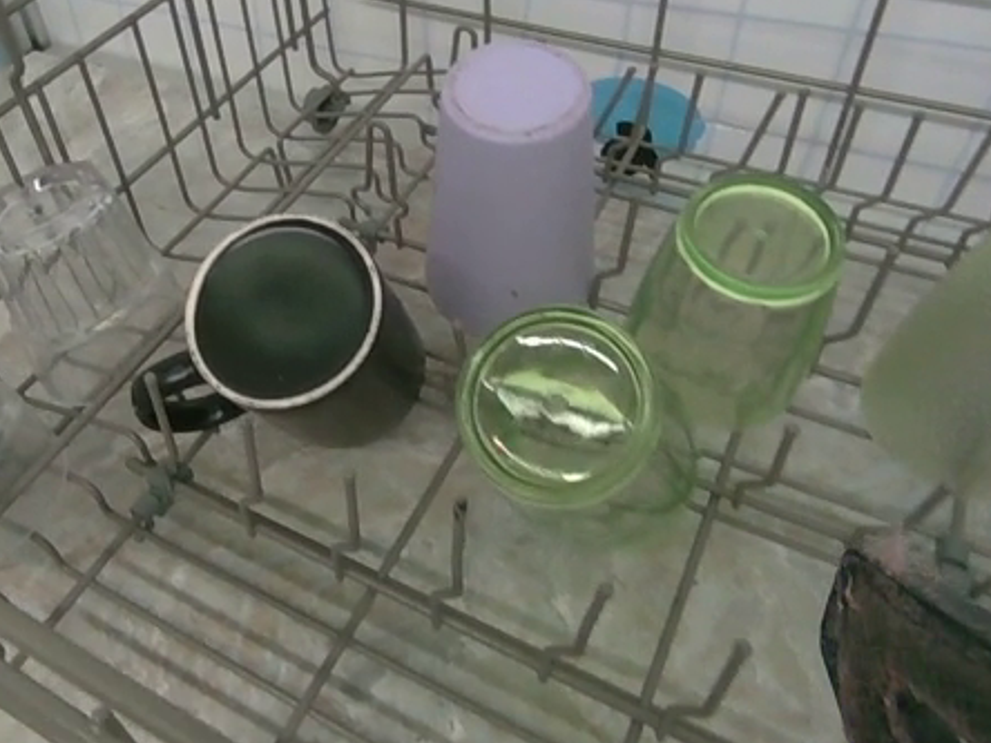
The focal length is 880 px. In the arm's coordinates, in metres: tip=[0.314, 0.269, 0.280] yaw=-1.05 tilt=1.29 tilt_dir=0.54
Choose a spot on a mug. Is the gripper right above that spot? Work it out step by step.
Mug: pixel (291, 329)
Spot straight below the gripper: below the image
Offset right in the image ≈ -0.051 m
Offset up in the image ≈ 0.190 m
Image right, in the arm's axes = (cos(yaw), sin(yaw)) = (cos(-1.05), sin(-1.05)) = (0.498, -0.867)
Image up, in the arm's axes = (-sin(yaw), cos(yaw)) = (0.867, 0.498)
Move = offset right × image right + offset up × image up = -0.051 × (0.498, -0.867) + 0.190 × (0.867, 0.498) = (0.139, 0.139) m
New position = tip + move = (0.314, 0.269) + (0.139, 0.139) = (0.453, 0.408) m
Length of the move = √(0.139² + 0.139²) = 0.197 m
Lined up (within 0.02 m)? 0.197 ≥ 0.02, so no
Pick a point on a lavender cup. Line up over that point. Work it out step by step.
Lavender cup: pixel (512, 184)
Spot straight below the gripper: below the image
Offset right in the image ≈ 0.037 m
Offset up in the image ≈ 0.238 m
Image right, in the arm's axes = (cos(yaw), sin(yaw)) = (cos(-1.05), sin(-1.05)) = (0.498, -0.867)
Image up, in the arm's axes = (-sin(yaw), cos(yaw)) = (0.867, 0.498)
Move = offset right × image right + offset up × image up = 0.037 × (0.498, -0.867) + 0.238 × (0.867, 0.498) = (0.225, 0.086) m
New position = tip + move = (0.314, 0.269) + (0.225, 0.086) = (0.539, 0.355) m
Length of the move = √(0.225² + 0.086²) = 0.241 m
Lined up before moving (within 0.02 m)? 0.241 ≥ 0.02, so no
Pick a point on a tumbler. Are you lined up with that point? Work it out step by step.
Tumbler: pixel (561, 407)
Spot straight below the gripper: below the image
Offset right in the image ≈ 0.040 m
Offset up in the image ≈ 0.118 m
Image right, in the arm's axes = (cos(yaw), sin(yaw)) = (cos(-1.05), sin(-1.05)) = (0.498, -0.867)
Image up, in the arm's axes = (-sin(yaw), cos(yaw)) = (0.867, 0.498)
Move = offset right × image right + offset up × image up = 0.040 × (0.498, -0.867) + 0.118 × (0.867, 0.498) = (0.122, 0.024) m
New position = tip + move = (0.314, 0.269) + (0.122, 0.024) = (0.436, 0.293) m
Length of the move = √(0.122² + 0.024²) = 0.124 m
Lined up (within 0.02 m)? 0.124 ≥ 0.02, so no
